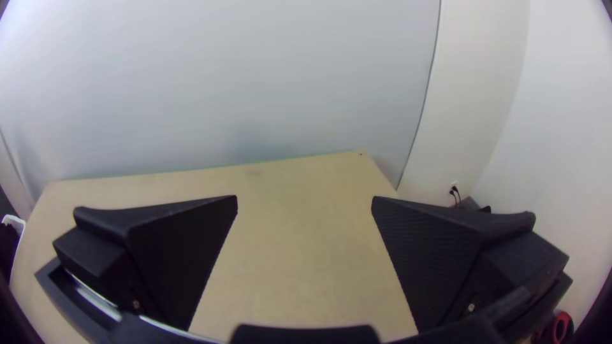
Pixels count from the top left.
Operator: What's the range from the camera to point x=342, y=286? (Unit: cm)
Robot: About 29.7 cm.
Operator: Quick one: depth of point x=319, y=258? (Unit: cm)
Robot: About 34.3 cm.
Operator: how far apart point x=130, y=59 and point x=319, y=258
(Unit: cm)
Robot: About 60.0 cm.
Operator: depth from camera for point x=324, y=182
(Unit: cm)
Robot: About 50.5 cm.
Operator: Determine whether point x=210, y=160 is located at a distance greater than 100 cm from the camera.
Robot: No.
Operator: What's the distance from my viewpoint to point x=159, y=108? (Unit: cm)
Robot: About 45.8 cm.
